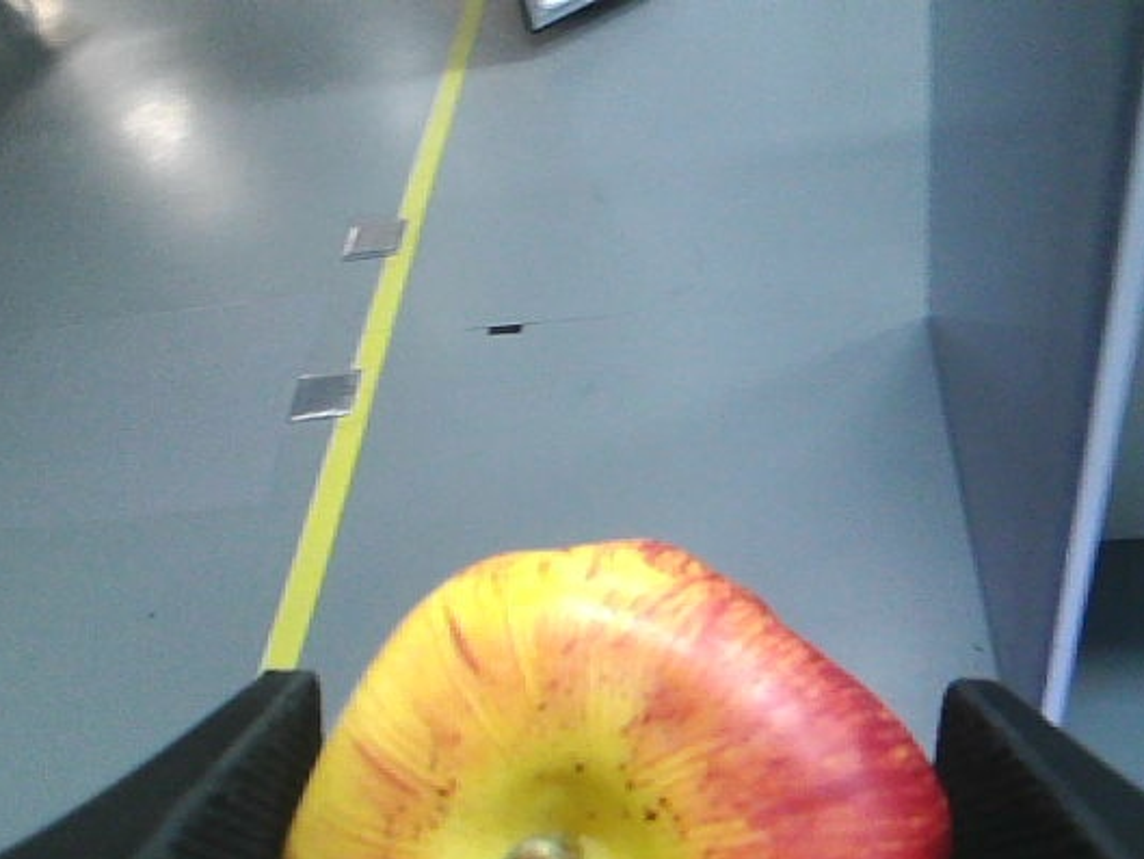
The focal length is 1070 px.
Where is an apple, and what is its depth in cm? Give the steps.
Position in the image: (606, 810)
Opposite edges: (308, 789), (939, 789)
Apparent size = 939 − 308 = 631 px
Physical size ≈ 7.2 cm
Distance = focal length × physical size ÷ apparent size = 1070 × 7.2 ÷ 631 = 12.2 cm
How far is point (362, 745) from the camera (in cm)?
11.9
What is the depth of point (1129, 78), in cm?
60.2
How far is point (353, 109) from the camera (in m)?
2.591
